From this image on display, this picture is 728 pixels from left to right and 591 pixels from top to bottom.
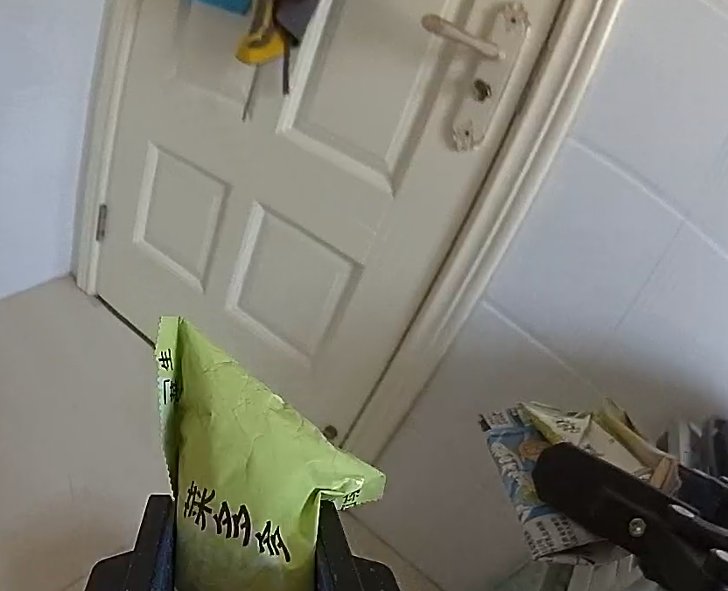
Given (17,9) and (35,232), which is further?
(35,232)

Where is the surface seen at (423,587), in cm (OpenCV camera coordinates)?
(15.7, 62.1, 107.3)

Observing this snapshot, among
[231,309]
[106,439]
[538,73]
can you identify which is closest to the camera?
[538,73]

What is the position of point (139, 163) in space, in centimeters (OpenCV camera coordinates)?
(-50.0, -31.8, 116.7)

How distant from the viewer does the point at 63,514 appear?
0.798 m

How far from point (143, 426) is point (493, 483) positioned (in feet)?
2.353

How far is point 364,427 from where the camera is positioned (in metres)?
1.117

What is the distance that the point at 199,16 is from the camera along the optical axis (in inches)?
38.66

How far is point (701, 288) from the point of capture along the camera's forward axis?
0.740 meters

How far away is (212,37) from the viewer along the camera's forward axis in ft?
3.241

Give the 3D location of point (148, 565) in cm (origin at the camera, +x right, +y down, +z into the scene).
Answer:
(-3.4, 4.4, 7.7)

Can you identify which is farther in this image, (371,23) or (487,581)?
(487,581)

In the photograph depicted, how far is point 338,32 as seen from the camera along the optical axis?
2.883 ft

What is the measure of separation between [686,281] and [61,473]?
112.0 centimetres

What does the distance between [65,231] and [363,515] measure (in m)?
0.998

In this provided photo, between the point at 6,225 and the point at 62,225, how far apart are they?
0.550 ft

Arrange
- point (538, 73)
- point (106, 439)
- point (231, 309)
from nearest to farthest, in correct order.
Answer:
point (538, 73) < point (106, 439) < point (231, 309)

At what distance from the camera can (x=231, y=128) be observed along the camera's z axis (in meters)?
1.039

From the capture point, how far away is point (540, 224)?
0.835m

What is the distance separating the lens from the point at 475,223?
0.874 metres

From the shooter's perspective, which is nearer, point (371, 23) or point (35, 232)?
point (371, 23)

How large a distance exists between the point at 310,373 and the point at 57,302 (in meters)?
0.672

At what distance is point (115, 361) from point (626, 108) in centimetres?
113.3
